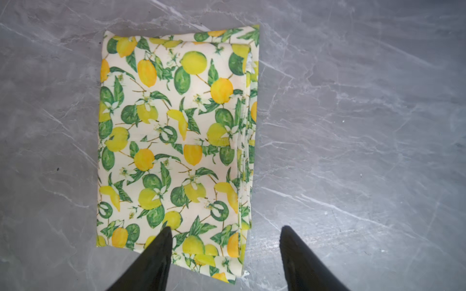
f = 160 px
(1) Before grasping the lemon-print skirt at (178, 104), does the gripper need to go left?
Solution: Yes
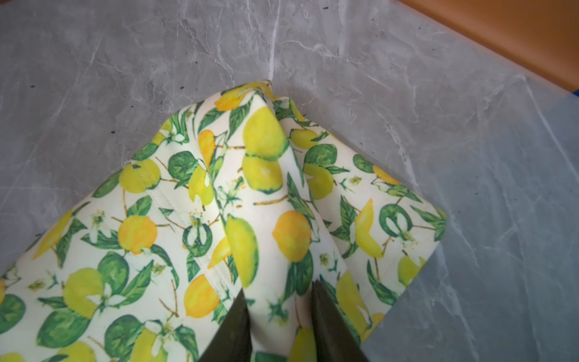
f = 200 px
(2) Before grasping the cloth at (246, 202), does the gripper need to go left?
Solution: Yes
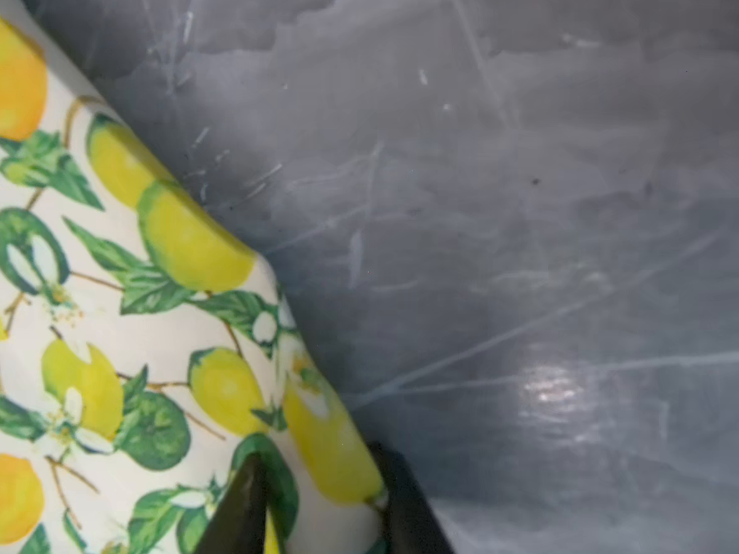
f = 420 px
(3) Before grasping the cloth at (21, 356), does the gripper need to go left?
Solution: Yes
